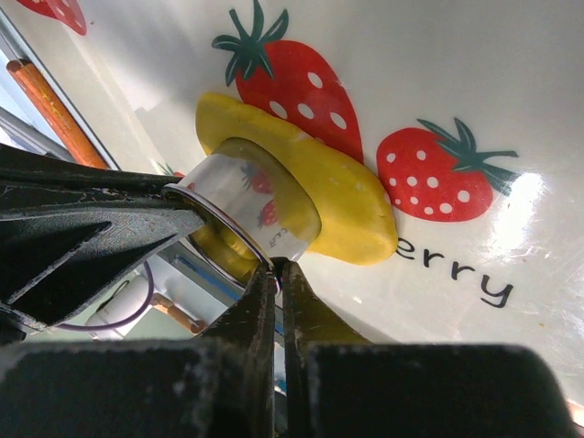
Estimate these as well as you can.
**Question:** teleop check: sideways distance from claw to the white strawberry-print tray at (491, 100)?
**Answer:** Something like 42mm right.

**Question:** Is the yellow dough at (356, 238) positioned less than 60mm from the arm's fingertips?
**Answer:** yes

